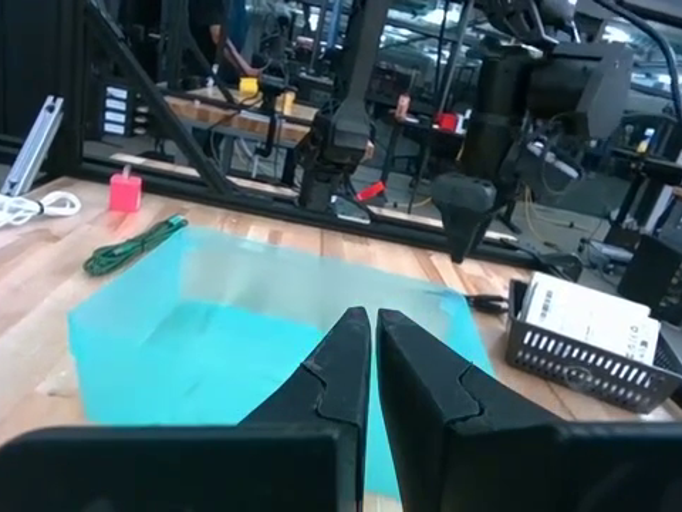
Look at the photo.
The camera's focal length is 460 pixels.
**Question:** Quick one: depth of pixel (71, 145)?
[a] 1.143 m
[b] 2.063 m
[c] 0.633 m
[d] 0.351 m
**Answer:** [c]

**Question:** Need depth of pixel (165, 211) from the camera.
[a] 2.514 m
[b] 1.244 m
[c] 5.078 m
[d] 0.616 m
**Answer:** [d]

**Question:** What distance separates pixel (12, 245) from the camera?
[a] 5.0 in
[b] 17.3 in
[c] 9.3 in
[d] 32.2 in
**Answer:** [b]

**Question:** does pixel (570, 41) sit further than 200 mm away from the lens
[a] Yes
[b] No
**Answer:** [a]

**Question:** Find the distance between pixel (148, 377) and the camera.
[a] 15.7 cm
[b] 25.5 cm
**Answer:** [b]

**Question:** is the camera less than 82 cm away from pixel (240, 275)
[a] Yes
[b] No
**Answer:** [a]

